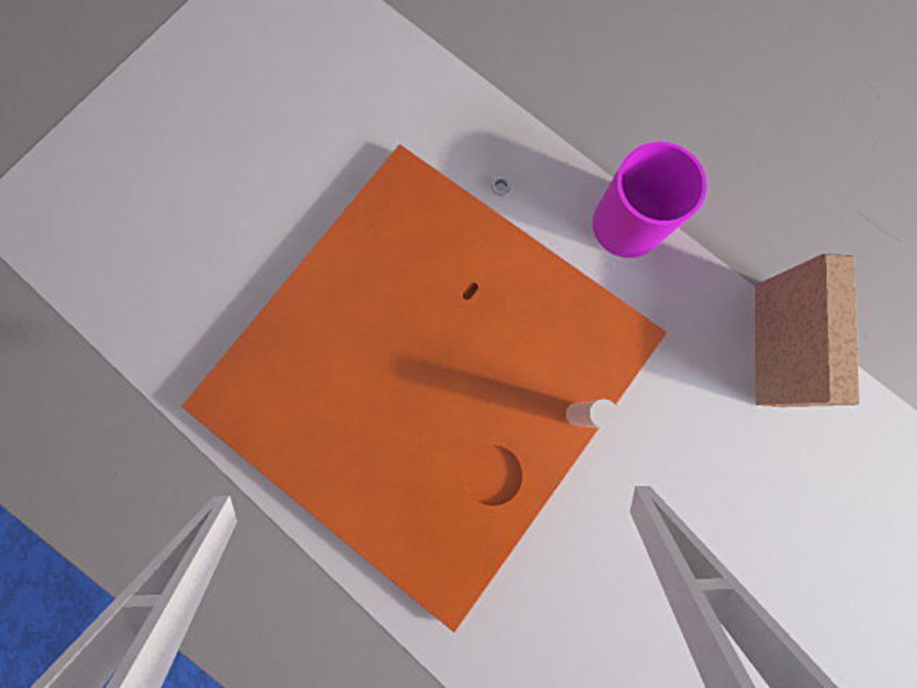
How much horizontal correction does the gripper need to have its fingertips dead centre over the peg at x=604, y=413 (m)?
0.069
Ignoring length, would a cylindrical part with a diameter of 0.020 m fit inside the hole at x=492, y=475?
Yes
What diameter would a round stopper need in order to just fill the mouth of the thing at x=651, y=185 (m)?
0.038
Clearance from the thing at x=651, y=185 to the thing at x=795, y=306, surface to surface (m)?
0.057
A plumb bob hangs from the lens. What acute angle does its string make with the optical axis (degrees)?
9
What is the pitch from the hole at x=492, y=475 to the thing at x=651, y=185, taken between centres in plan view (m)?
0.160
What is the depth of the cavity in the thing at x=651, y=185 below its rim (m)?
0.046
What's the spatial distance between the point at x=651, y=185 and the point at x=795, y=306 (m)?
0.095
